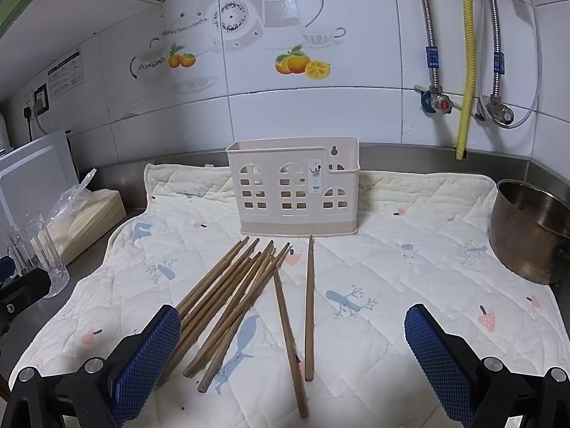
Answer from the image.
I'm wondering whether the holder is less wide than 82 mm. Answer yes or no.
No.
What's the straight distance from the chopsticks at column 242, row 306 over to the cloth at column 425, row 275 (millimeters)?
Measured in 3D, the distance from the chopsticks to the cloth is 234 mm.
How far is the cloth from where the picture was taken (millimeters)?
Along the camera's viewing axis, the cloth is 327 mm out.
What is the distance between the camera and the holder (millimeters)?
The camera depth at the holder is 394 mm.
